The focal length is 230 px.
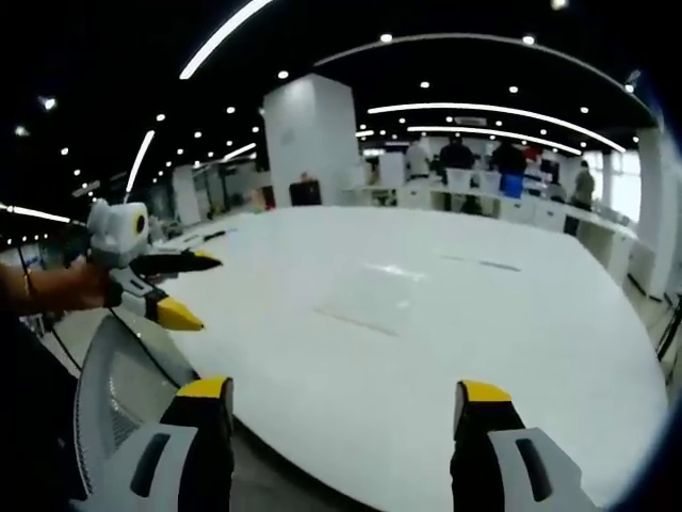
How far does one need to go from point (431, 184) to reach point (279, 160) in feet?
6.716

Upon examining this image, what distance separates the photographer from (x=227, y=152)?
455.0 centimetres

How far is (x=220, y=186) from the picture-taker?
4821 mm

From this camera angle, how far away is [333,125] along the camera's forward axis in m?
2.582

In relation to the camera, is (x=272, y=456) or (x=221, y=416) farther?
(x=272, y=456)

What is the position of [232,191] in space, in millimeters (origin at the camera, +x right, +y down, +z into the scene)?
(-2749, -2024, 4945)

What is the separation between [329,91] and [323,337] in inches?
128.49

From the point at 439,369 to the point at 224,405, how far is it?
266 mm

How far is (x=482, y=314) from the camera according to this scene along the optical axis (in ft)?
1.125

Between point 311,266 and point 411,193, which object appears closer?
point 311,266

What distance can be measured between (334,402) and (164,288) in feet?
2.151

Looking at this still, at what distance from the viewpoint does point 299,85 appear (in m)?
2.172

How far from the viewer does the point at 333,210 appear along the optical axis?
131.6 centimetres

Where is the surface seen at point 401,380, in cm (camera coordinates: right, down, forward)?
(7.4, 13.6, 25.5)

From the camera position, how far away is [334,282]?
0.507 metres

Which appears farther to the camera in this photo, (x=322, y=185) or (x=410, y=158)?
(x=410, y=158)

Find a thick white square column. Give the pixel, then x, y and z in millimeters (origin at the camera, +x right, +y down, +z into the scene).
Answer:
[309, 139], at (-412, -1675, 2475)

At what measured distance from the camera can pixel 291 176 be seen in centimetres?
278.2
